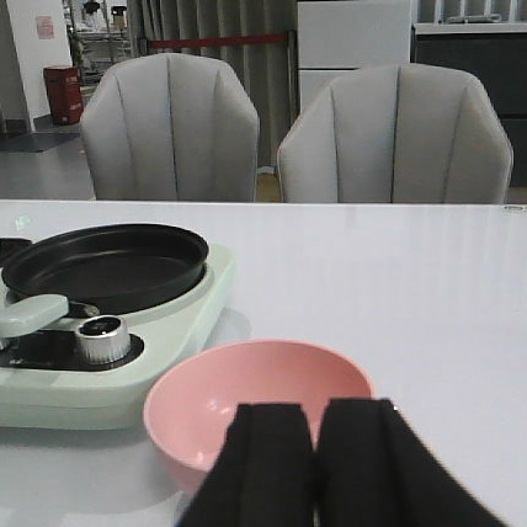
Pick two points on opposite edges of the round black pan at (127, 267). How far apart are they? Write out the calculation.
Actual size ~ 16.3 cm
Edge pixels: (4, 269), (203, 269)
Size in the image = 203 - 4 = 199 px
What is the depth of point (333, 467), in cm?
9.5
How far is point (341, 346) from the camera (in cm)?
51.8
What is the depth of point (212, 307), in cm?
48.3
